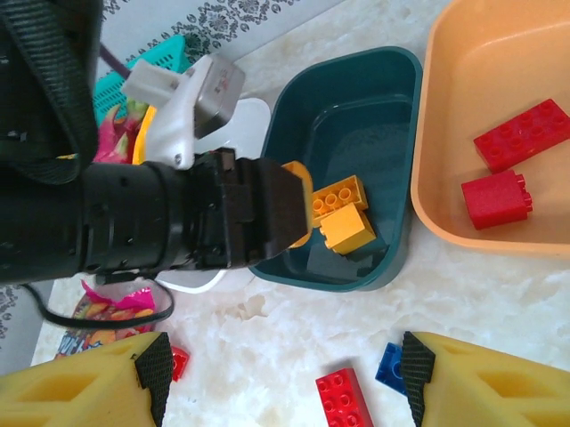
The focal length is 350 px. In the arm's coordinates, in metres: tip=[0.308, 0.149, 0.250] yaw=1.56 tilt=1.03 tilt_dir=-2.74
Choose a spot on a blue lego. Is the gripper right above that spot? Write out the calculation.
Blue lego: at (388, 375)
Where the gripper would land: (457, 372)
Error right in the picture ≈ -0.049 m
Error up in the picture ≈ -0.002 m
Picture right, in the arm's axes = (cos(yaw), sin(yaw)) = (cos(1.56), sin(1.56)) = (0.011, 1.000)
Picture up, in the arm's axes = (-sin(yaw), cos(yaw)) = (-1.000, 0.011)
Move = error right * picture right + error up * picture up = -0.049 * (0.011, 1.000) + (-0.002) * (-1.000, 0.011) = (0.001, -0.049) m
New position = tip + move = (0.308, 0.149) + (0.001, -0.049) = (0.309, 0.100) m
Length of the move = sqrt(0.001^2 + (-0.049)^2) = 0.049 m
Lined up (within 0.02 m)? 0.049 >= 0.02, so no
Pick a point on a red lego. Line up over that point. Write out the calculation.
Red lego: at (541, 128)
Where the gripper would land: (457, 372)
Error right in the picture ≈ 0.104 m
Error up in the picture ≈ 0.175 m
Picture right, in the arm's axes = (cos(yaw), sin(yaw)) = (cos(1.56), sin(1.56)) = (0.011, 1.000)
Picture up, in the arm's axes = (-sin(yaw), cos(yaw)) = (-1.000, 0.011)
Move = error right * picture right + error up * picture up = 0.104 * (0.011, 1.000) + 0.175 * (-1.000, 0.011) = (-0.174, 0.106) m
New position = tip + move = (0.308, 0.149) + (-0.174, 0.106) = (0.134, 0.255) m
Length of the move = sqrt((-0.174)^2 + 0.106^2) = 0.204 m
Lined up before moving (within 0.02 m)? 0.204 >= 0.02, so no
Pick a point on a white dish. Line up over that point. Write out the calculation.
White dish: at (244, 132)
Where the gripper would land: (457, 372)
Error right in the picture ≈ -0.209 m
Error up in the picture ≈ 0.316 m
Picture right, in the arm's axes = (cos(yaw), sin(yaw)) = (cos(1.56), sin(1.56)) = (0.011, 1.000)
Picture up, in the arm's axes = (-sin(yaw), cos(yaw)) = (-1.000, 0.011)
Move = error right * picture right + error up * picture up = -0.209 * (0.011, 1.000) + 0.316 * (-1.000, 0.011) = (-0.318, -0.206) m
New position = tip + move = (0.308, 0.149) + (-0.318, -0.206) = (-0.010, -0.057) m
Length of the move = sqrt((-0.318)^2 + (-0.206)^2) = 0.379 m
Lined up before moving (within 0.02 m)? 0.379 >= 0.02, so no
